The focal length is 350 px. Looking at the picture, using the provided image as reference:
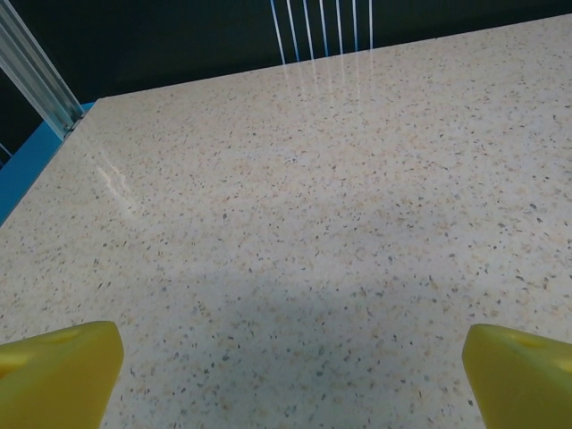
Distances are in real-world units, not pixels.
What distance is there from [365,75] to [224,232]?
0.238 metres

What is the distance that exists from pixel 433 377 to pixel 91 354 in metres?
0.153

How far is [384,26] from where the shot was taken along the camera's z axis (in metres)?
0.415

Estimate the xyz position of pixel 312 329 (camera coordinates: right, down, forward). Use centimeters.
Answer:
(1.5, 6.5, 19.6)

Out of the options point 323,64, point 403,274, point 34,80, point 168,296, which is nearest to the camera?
point 403,274

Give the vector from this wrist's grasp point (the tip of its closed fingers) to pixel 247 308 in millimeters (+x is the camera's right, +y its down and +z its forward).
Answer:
(-25, 24, 120)

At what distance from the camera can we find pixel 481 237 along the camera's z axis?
8.42 inches

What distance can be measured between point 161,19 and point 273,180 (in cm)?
28.2

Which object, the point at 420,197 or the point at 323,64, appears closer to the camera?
the point at 420,197

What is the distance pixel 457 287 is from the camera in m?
0.196

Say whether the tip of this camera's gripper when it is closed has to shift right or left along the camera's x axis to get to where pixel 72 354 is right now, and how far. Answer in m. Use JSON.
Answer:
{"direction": "left", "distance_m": 0.048}

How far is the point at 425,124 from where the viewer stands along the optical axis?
29.7cm

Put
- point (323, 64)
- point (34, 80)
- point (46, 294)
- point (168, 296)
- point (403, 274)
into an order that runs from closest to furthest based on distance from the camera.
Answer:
point (403, 274) → point (168, 296) → point (46, 294) → point (323, 64) → point (34, 80)

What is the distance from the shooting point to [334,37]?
425mm

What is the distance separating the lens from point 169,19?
0.417 metres

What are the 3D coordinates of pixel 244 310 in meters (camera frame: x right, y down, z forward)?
(-0.025, 0.059, 0.213)

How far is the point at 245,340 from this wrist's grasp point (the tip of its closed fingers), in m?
0.116

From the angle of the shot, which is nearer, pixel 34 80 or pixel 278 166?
pixel 278 166

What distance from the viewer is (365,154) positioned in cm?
28.7

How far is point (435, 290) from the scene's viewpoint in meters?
0.197

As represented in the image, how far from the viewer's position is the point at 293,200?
26.7cm

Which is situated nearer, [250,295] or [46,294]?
[250,295]

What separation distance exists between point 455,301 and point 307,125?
20.7 centimetres

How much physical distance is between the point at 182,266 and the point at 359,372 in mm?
137

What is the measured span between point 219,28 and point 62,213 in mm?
279

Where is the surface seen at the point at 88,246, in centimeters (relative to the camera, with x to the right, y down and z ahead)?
(-16.0, 2.6, 28.0)

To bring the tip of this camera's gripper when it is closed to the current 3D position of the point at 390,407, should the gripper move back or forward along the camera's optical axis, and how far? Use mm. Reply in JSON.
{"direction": "forward", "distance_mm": 70}
